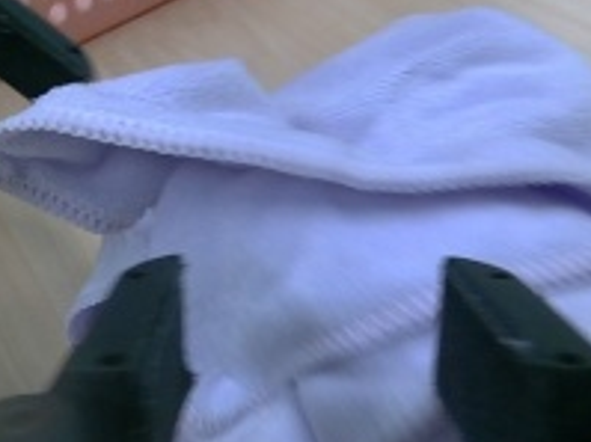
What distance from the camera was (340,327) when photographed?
0.147 m

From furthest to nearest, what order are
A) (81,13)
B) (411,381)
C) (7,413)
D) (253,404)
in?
(81,13), (253,404), (411,381), (7,413)

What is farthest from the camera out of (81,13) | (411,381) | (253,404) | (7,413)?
(81,13)

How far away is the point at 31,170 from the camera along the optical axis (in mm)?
173

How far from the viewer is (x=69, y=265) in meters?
0.249

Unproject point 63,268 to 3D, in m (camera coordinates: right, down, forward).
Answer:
(-0.091, 0.019, 0.248)

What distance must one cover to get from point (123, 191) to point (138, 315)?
0.106 meters

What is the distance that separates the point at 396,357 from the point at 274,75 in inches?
8.03

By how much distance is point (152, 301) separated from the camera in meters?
0.085

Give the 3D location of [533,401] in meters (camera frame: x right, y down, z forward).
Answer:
(0.026, 0.020, 0.071)

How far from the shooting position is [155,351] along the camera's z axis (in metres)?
0.075

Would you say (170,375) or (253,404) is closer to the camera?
(170,375)

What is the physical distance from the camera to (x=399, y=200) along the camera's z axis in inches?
6.22

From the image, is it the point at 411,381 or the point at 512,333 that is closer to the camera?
the point at 512,333

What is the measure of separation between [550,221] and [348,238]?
0.149 feet

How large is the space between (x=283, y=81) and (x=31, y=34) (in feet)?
0.482

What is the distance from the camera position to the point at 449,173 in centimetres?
14.7

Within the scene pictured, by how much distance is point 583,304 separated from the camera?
137 millimetres

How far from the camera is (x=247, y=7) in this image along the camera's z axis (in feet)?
1.175

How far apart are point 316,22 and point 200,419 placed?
237mm

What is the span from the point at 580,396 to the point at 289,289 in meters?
0.092

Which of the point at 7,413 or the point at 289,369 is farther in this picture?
the point at 289,369

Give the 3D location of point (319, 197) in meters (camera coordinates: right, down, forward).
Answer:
(0.006, -0.006, 0.167)
